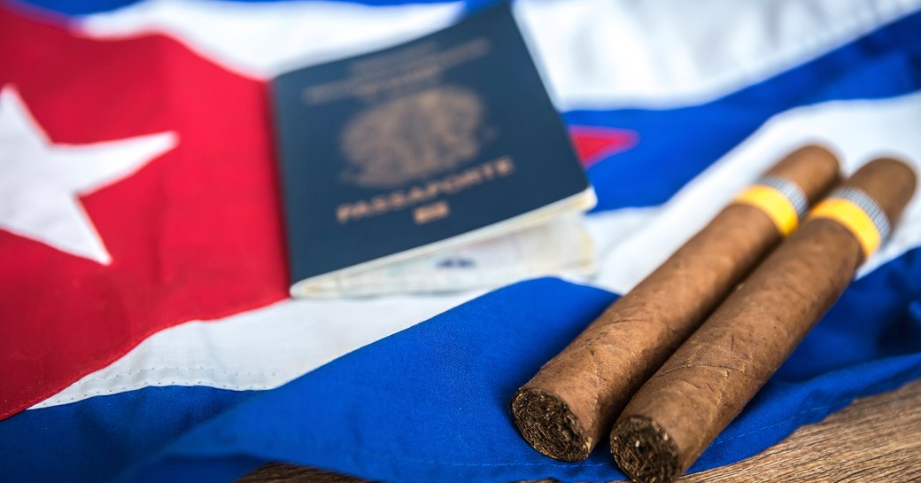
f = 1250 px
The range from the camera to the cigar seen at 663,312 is 0.29 m.
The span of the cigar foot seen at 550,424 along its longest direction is 0.02 m.
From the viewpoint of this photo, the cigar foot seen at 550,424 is 0.27 m away.
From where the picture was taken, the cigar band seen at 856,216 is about 0.32 m away.
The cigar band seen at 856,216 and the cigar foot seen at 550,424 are 0.10 m apart.
